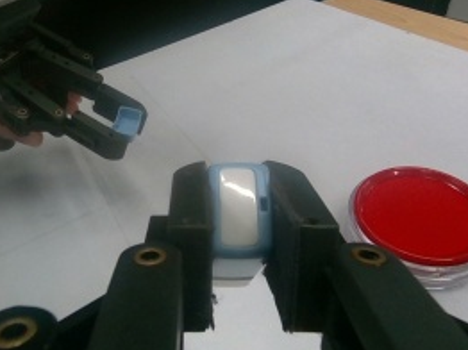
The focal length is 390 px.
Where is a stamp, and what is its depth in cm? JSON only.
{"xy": [234, 215], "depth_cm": 8.9}
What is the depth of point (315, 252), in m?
0.07
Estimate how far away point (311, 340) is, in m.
0.21
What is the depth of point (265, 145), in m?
0.34
